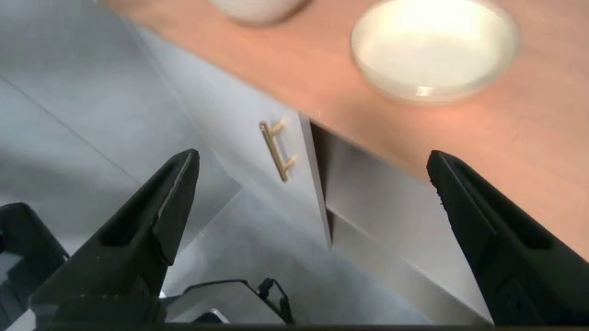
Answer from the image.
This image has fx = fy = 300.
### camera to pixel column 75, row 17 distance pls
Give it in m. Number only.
0.528

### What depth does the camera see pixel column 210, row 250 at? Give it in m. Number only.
1.076

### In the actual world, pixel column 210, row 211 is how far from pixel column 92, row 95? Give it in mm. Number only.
571

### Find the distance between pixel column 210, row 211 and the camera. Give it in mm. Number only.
1078

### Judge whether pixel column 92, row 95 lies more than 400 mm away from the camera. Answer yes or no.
Yes.

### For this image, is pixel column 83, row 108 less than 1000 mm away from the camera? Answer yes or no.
Yes.

